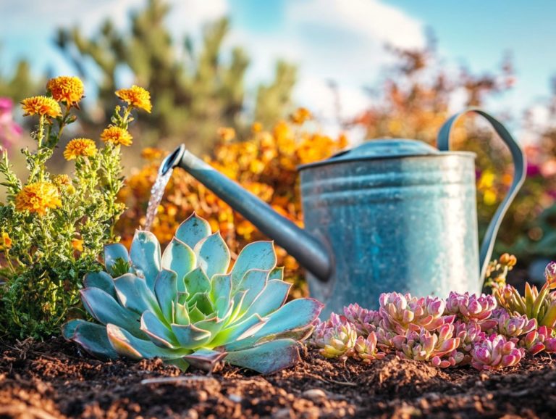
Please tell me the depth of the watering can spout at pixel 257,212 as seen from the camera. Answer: About 871 millimeters.
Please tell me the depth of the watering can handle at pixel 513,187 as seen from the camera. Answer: About 948 millimeters.
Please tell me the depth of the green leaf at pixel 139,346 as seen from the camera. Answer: About 662 millimeters.
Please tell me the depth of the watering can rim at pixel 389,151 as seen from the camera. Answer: About 882 millimeters.
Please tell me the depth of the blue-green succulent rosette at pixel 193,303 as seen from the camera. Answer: About 686 millimeters.
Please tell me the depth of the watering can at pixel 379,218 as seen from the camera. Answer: About 874 millimeters.
